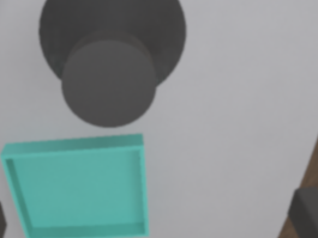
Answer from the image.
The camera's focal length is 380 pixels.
The camera is separated from the tray at (79, 187) by 0.383 m.
The camera is separated from point (18, 125) by 0.347 m.
The camera is separated from point (237, 9) by 0.314 m.
The camera is separated from the bottle at (111, 58) by 0.114 m.
The camera is separated from point (137, 172) by 0.380 m.
The camera is separated from point (11, 172) by 0.352 m.
